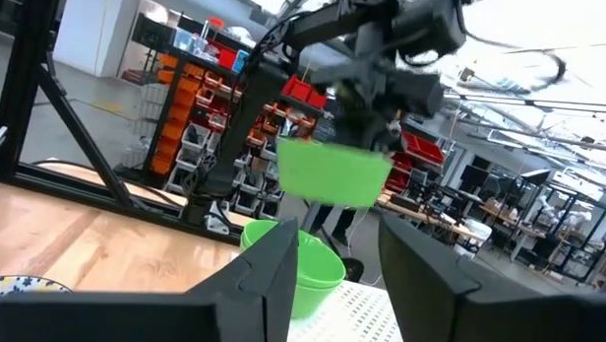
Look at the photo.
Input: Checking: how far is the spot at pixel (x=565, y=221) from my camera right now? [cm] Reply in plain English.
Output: The distance between the lens and the spot at pixel (x=565, y=221) is 500.8 centimetres.
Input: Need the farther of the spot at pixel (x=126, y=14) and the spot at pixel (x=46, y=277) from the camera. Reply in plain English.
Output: For the spot at pixel (x=126, y=14) versus the spot at pixel (x=46, y=277), the deeper object is the spot at pixel (x=126, y=14).
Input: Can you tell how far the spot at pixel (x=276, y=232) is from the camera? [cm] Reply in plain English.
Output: The distance between the lens and the spot at pixel (x=276, y=232) is 8.8 centimetres.
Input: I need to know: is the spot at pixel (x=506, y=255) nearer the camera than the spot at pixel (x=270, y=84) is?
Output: nope
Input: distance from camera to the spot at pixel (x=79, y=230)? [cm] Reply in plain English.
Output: The estimated depth of the spot at pixel (x=79, y=230) from the camera is 56.9 centimetres.
